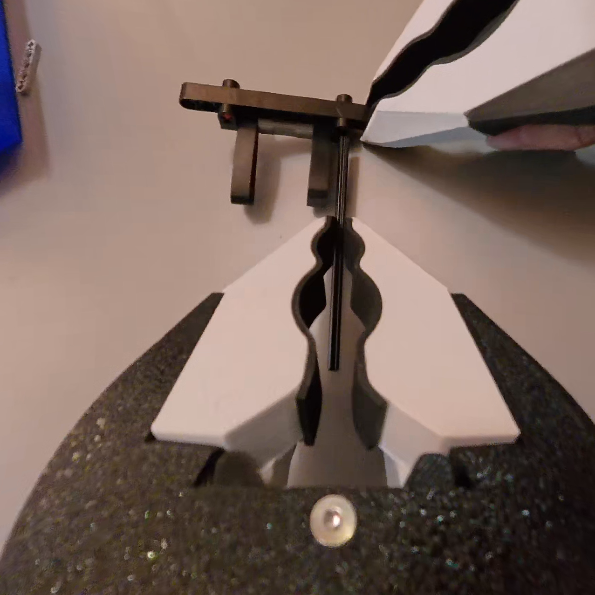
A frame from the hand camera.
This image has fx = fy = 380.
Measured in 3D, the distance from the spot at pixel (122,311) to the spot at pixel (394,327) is 144 mm.
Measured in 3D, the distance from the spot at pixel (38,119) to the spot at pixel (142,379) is 232 mm.
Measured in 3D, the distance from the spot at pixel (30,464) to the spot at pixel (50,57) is 234 mm.
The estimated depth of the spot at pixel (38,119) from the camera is 233 mm.
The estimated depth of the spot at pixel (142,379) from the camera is 80 mm.
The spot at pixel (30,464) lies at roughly 186 mm from the camera.
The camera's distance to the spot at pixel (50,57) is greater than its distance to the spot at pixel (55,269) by 36 mm.
